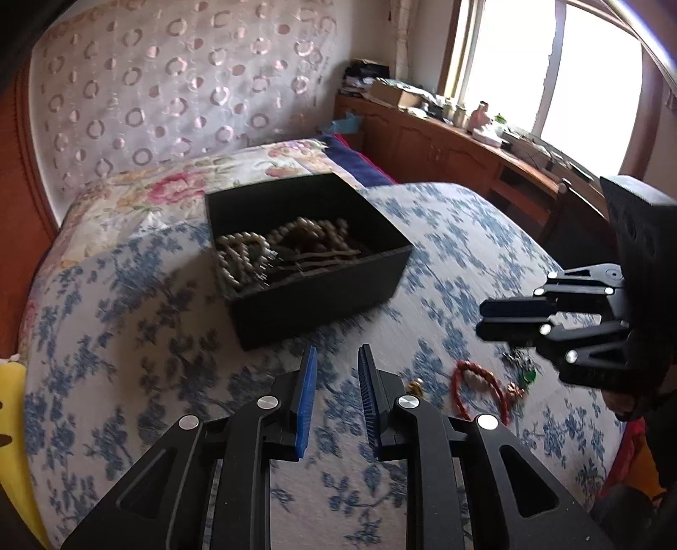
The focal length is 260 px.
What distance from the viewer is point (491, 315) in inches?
6.60

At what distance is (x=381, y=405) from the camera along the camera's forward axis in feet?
0.255

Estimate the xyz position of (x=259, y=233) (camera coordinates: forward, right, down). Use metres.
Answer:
(0.236, -0.075, -0.052)

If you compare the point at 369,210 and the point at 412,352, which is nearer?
the point at 412,352

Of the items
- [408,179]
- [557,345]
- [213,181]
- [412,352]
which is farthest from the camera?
[408,179]

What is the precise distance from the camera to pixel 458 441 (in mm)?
62

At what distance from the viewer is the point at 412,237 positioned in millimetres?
281

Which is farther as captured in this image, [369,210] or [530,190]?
[530,190]

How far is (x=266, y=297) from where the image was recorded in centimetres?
13.6

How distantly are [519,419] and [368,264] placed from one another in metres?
0.170

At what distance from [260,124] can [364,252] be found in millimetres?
2004

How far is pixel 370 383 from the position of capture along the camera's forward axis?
0.298 ft

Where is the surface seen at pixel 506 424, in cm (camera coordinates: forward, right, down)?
(14.4, 12.5, 10.2)

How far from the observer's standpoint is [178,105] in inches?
47.74

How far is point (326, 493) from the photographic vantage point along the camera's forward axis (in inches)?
4.40

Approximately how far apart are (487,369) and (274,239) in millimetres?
215

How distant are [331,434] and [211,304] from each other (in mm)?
132
